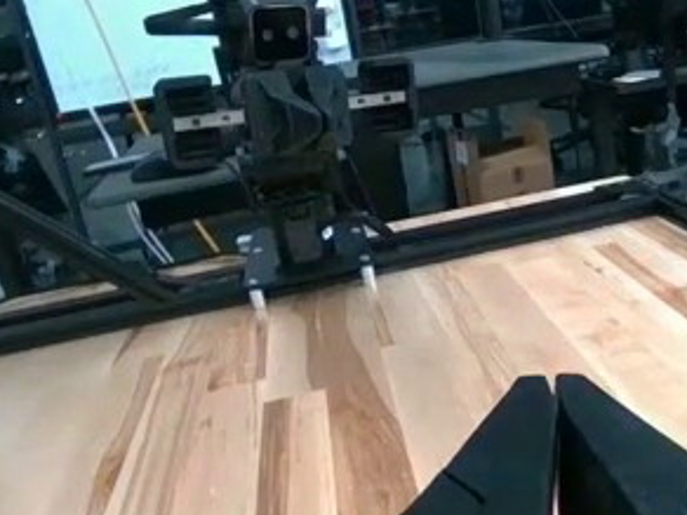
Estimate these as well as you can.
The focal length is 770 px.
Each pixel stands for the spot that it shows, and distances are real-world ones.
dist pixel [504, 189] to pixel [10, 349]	2.847 meters
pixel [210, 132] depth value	0.571 meters
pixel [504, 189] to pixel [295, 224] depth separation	2.638 meters
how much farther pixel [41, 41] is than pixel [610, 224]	2.289 meters
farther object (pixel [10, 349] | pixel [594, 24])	Pixel [594, 24]
